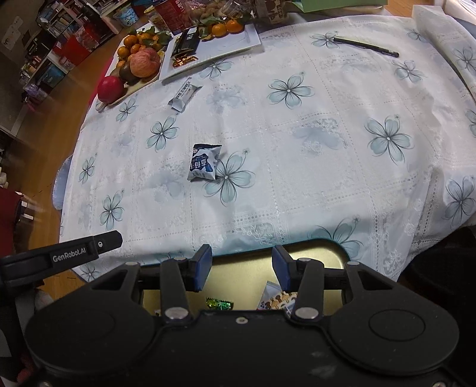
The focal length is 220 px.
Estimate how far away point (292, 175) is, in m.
0.301
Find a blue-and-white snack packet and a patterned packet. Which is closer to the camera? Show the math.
Blue-and-white snack packet: at (204, 162), depth ≈ 31.9 cm
Patterned packet: at (275, 298), depth ≈ 22.6 cm
Depths: 22.6 < 31.9
Answer: patterned packet
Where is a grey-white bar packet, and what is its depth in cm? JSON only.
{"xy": [184, 94], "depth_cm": 40.0}
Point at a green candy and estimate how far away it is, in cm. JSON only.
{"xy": [219, 304], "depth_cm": 26.2}
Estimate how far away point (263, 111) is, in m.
0.350
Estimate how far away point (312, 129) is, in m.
0.312
